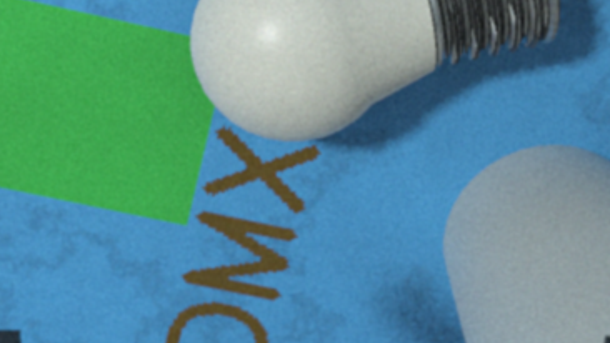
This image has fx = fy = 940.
What's the camera's distance to pixel (205,247)?

245 mm.

So how far is the bulb at pixel (359,24) from pixel (399,0)?

10 mm.

Tell me the distance from the camera to the cup at pixel (585,278).

172 mm.

Between the bulb at pixel (359,24) and pixel (14,315), which is at greater depth?

Pixel (14,315).

Is pixel (379,340) nearer to the camera than pixel (269,85), or the other way round?

Pixel (269,85).

